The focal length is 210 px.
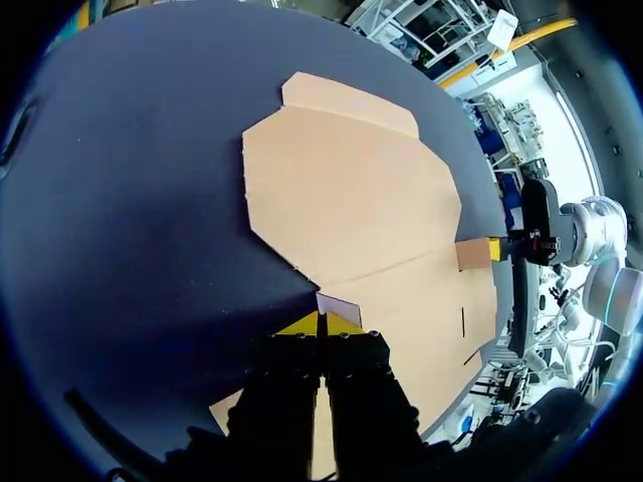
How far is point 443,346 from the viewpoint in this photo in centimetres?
18.3

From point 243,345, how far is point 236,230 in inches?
2.52

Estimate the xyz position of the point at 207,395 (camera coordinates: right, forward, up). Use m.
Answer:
(-0.064, 0.079, -0.089)

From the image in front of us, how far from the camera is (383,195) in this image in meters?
0.172

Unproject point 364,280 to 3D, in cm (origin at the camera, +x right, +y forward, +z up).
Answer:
(2.9, 14.4, -3.2)

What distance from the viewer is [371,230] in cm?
15.6

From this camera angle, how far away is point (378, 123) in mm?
195

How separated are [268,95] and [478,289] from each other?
34.1cm

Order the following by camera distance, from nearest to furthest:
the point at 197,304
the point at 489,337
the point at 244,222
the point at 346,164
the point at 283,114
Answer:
the point at 197,304 < the point at 244,222 < the point at 283,114 < the point at 346,164 < the point at 489,337

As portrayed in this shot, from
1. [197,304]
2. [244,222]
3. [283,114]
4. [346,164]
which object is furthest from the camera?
[346,164]

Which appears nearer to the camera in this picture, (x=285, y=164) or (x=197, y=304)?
(x=197, y=304)

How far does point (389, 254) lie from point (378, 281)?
0.025m

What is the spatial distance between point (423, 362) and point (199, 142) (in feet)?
0.846

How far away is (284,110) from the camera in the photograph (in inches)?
5.44

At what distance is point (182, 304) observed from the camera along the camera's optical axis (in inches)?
3.44

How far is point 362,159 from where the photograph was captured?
168mm

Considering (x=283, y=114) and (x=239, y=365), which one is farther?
(x=283, y=114)

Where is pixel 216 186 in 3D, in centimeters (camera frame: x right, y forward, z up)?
(-6.1, 10.8, 2.8)

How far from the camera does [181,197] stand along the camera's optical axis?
0.097 metres

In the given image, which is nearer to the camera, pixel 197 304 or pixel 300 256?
pixel 197 304

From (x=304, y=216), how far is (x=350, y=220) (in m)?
0.035

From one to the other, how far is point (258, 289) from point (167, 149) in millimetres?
102

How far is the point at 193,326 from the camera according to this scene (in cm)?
8.7
